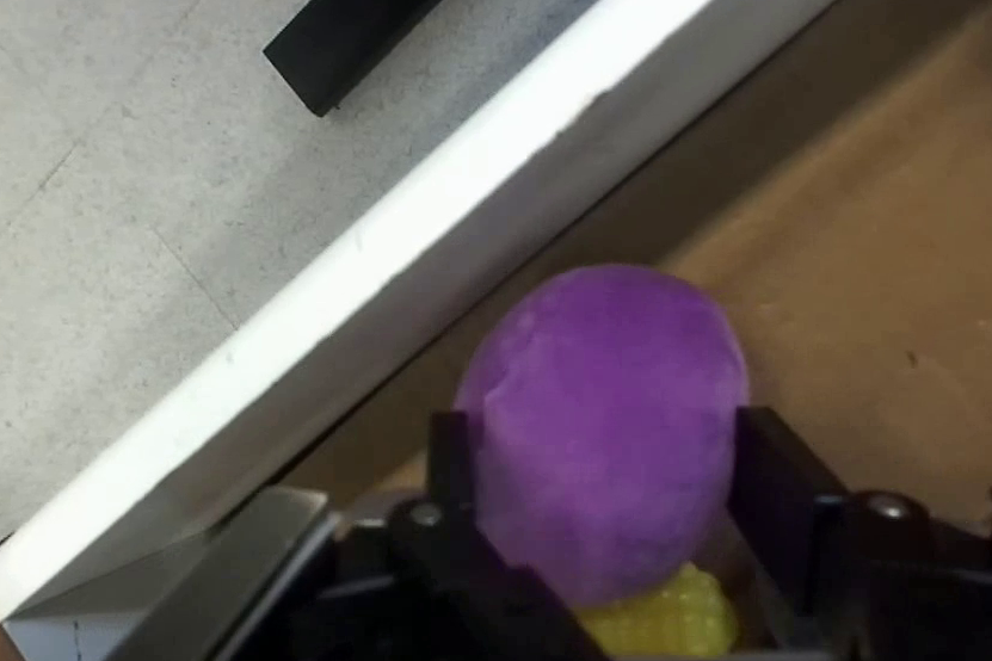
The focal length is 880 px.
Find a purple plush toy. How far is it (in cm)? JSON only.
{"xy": [598, 400], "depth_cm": 15.5}
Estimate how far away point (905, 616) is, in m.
0.091
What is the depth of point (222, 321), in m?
0.760
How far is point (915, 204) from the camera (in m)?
0.187
